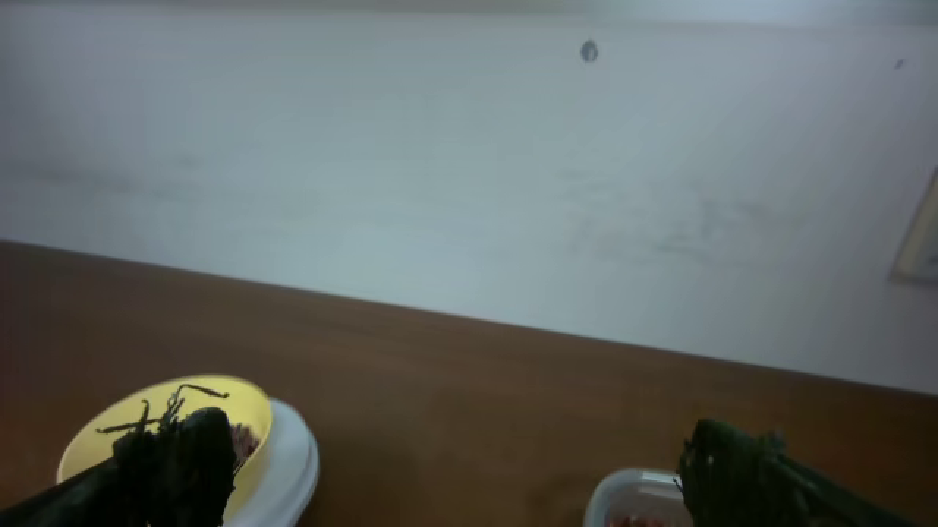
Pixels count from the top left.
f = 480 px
Q: Would you need to slide right to line up with the pale yellow round bowl at pixel <245, 404>? (Y/N)
A: N
Q: How far ahead, along the approach direction, is the pale yellow round bowl at pixel <245, 404> from the gripper fingers, in cm?
A: 21.0 centimetres
